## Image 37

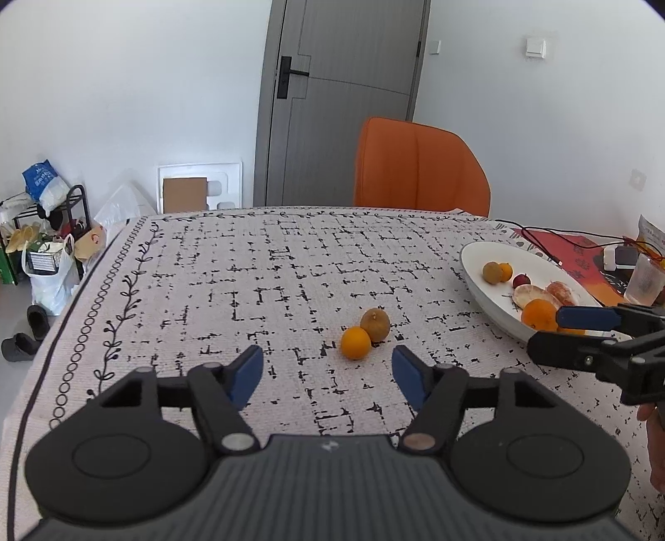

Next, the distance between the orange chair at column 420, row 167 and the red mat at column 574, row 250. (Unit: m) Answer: 0.485
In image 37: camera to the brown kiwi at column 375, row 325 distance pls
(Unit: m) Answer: 0.243
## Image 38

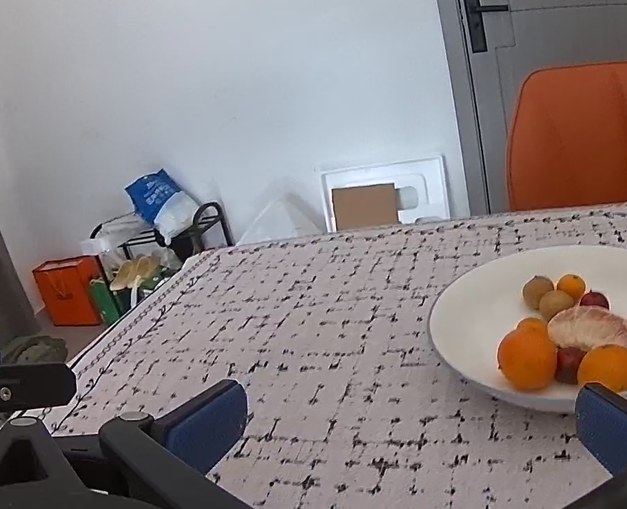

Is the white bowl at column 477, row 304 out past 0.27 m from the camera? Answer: yes
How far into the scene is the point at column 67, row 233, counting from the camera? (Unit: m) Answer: 2.521
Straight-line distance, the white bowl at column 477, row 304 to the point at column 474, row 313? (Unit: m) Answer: 0.010
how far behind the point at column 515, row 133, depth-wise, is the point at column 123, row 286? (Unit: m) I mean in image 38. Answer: 1.414
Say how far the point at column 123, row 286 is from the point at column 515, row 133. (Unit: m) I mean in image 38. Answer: 1.860
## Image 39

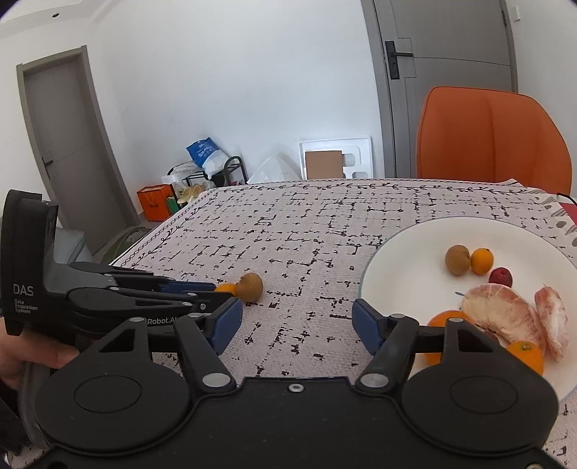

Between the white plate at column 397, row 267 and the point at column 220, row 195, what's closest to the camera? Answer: white plate at column 397, row 267
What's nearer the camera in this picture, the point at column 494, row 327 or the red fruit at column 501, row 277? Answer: point at column 494, row 327
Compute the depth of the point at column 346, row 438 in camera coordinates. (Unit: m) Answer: 0.040
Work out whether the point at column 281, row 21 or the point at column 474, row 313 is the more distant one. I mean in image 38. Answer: point at column 281, row 21
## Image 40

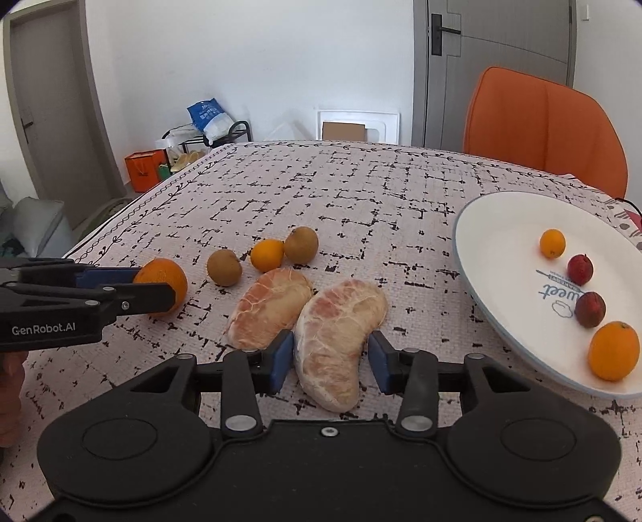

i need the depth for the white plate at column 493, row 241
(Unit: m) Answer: 0.212
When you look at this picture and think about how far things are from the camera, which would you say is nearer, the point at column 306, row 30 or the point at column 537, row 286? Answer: point at column 537, row 286
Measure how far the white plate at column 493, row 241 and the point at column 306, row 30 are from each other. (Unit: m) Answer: 1.665
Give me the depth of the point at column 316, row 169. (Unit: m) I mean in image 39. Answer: 1.696
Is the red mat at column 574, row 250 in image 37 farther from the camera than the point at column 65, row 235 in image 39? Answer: no
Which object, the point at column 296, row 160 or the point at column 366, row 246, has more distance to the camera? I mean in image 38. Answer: point at column 296, row 160
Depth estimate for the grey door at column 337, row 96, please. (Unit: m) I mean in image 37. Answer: 1.458
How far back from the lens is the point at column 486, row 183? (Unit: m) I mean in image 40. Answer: 0.312
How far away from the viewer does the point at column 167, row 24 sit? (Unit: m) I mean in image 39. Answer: 1.413
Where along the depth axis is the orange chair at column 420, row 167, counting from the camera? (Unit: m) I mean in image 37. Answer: 0.825
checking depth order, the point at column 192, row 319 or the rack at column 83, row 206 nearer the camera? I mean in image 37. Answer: point at column 192, row 319
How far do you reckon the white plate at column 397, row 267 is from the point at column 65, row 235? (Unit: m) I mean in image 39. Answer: 1.813
